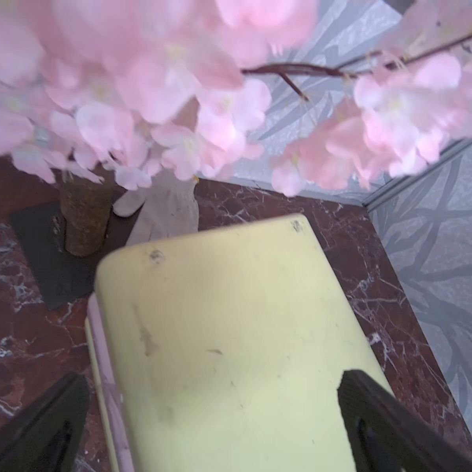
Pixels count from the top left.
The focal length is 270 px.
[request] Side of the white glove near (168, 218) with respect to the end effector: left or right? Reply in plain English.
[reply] Horizontally, the white glove near (168, 218) is offset from the gripper to the left.
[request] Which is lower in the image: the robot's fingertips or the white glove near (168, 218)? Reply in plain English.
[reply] In the image, the robot's fingertips appear lower than the white glove near (168, 218).
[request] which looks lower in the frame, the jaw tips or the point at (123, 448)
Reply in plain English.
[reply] The point at (123, 448) is lower in the frame.
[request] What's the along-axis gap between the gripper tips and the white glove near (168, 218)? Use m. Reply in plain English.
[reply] Looking down the gripper's axis, the fingertips are behind the white glove near (168, 218) by 0.362 m.
